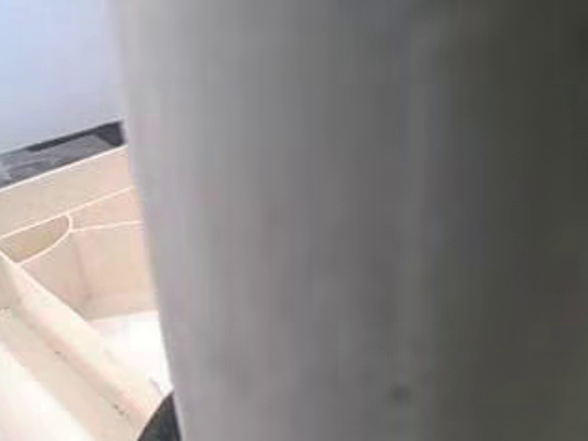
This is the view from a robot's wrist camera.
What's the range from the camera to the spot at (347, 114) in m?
around 0.046 meters
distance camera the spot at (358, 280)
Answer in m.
around 0.049 meters
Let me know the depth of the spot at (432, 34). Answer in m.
around 0.043 meters
